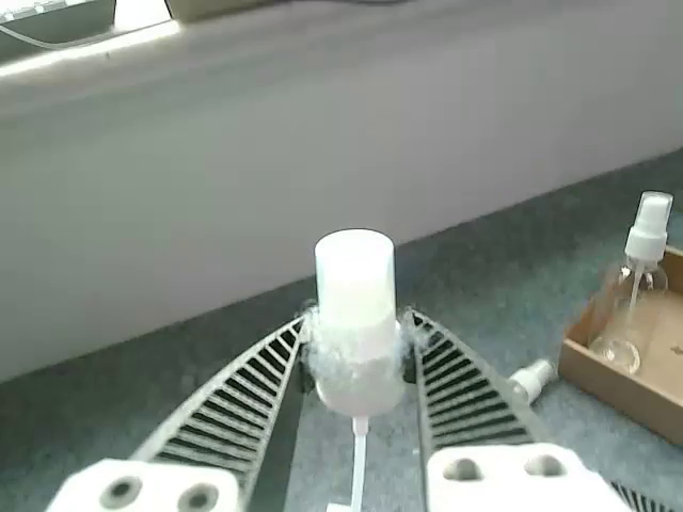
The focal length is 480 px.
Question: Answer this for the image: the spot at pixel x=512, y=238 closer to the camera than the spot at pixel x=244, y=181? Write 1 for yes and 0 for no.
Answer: 0

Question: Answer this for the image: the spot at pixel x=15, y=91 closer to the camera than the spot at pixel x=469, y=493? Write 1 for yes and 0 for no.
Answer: 0

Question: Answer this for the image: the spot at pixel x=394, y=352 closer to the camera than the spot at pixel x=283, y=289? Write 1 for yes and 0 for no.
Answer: 1

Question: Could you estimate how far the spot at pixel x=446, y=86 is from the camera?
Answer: approximately 18 inches

